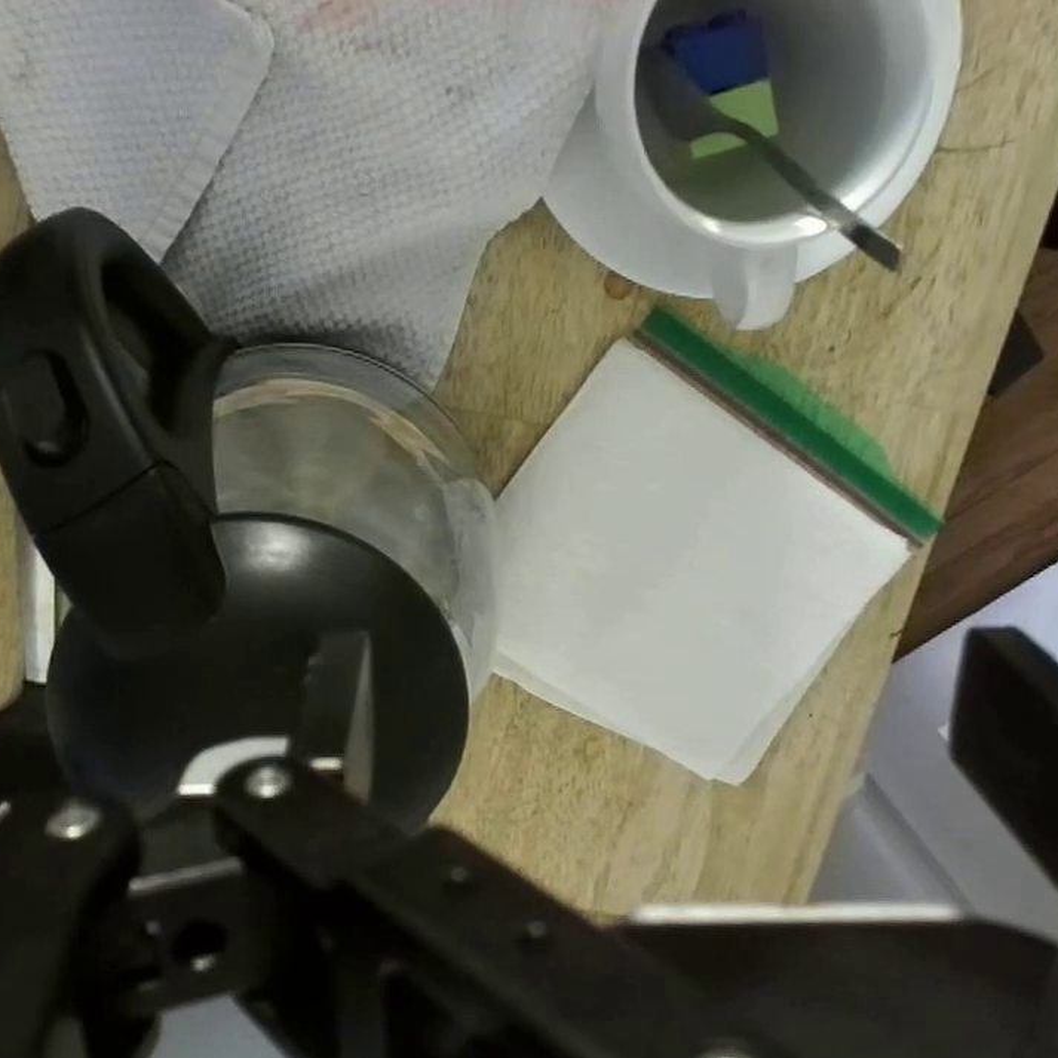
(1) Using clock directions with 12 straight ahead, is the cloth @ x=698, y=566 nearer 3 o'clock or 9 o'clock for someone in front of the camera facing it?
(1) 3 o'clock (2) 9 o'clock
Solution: 2
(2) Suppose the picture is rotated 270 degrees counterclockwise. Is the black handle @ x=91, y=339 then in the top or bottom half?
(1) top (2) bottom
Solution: 1
